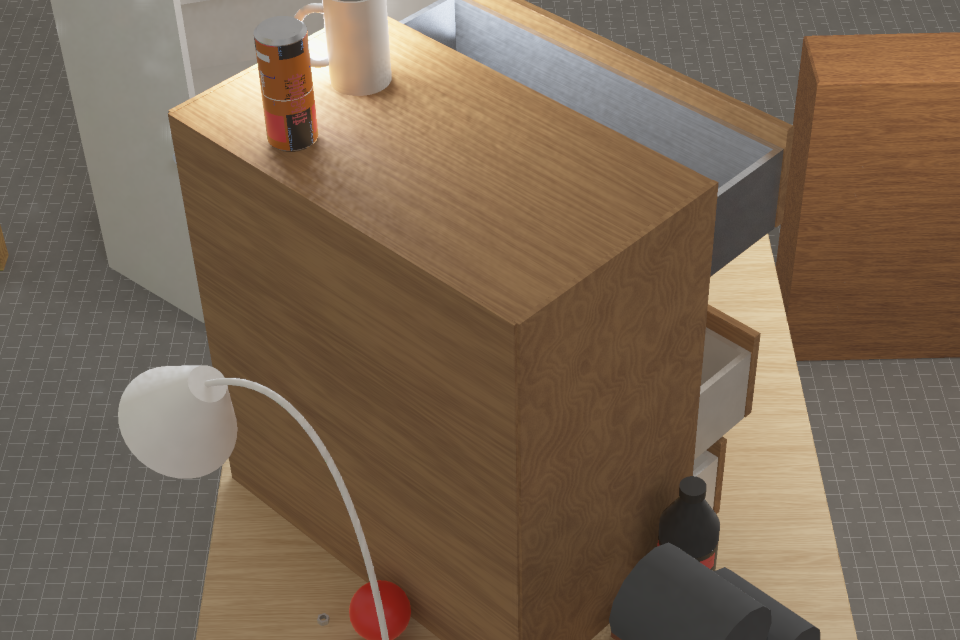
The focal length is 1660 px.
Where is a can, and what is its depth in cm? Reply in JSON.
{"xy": [286, 83], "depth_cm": 164.9}
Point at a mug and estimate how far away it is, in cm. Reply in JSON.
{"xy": [354, 44], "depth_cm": 174.2}
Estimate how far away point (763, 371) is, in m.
2.266
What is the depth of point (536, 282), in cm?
154.2
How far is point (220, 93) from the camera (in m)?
1.794
